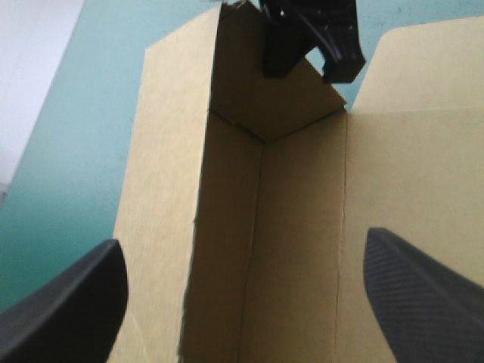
**Question:** how far forward must the claw go to be level with the box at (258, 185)
**Answer:** Measured along the approach axis, the fingertips are short of the box by 297 mm.

**Question:** By how much, and which way, is the box off to the side of the gripper?
**Answer:** Laterally, the box lies away from the gripper tips by 24 mm right.

